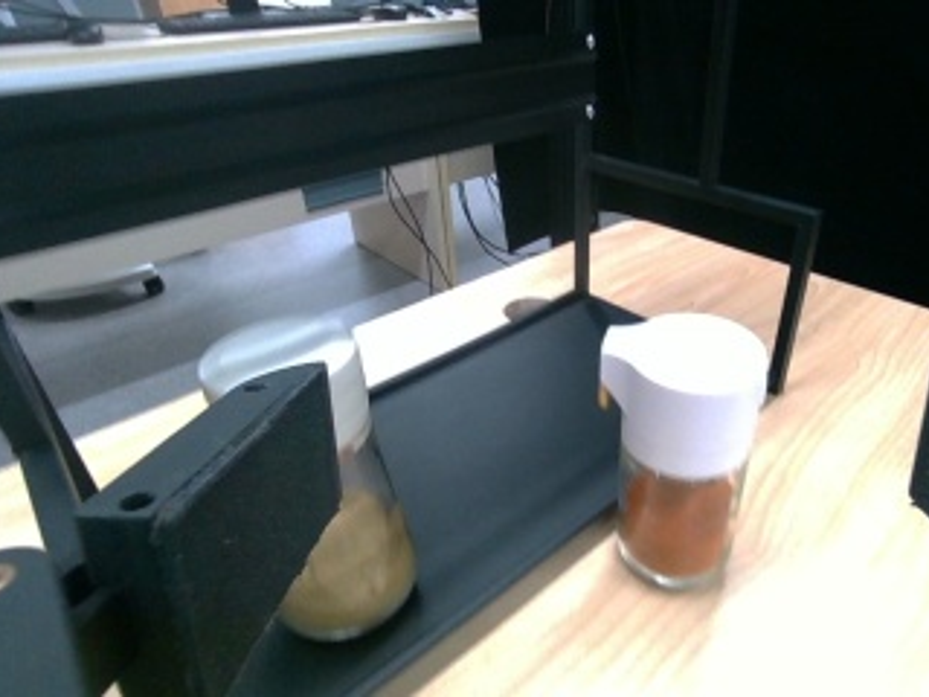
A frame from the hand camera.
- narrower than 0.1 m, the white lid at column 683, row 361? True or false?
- True
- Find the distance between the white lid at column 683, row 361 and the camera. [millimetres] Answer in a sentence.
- In this image, the depth of the white lid at column 683, row 361 is roughly 259 mm.
